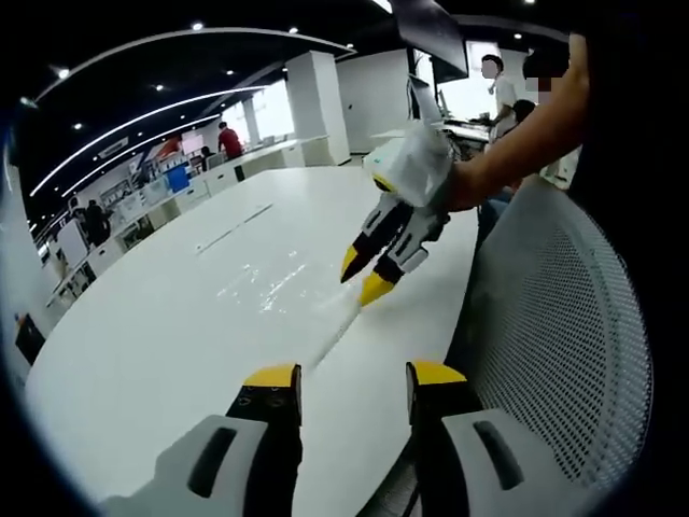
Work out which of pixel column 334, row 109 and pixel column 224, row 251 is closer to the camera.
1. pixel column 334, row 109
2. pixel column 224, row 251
2
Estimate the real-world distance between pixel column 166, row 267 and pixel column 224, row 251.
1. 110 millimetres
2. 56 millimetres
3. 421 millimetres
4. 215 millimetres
4
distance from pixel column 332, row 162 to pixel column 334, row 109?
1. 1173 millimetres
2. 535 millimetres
1
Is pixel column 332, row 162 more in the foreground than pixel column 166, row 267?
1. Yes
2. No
2
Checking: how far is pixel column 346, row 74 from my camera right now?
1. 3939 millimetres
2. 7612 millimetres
1
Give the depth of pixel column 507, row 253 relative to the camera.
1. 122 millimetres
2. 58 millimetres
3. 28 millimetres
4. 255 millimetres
4
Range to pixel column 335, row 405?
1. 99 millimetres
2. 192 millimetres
2
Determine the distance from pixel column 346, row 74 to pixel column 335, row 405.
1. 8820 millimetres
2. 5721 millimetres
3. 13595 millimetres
2
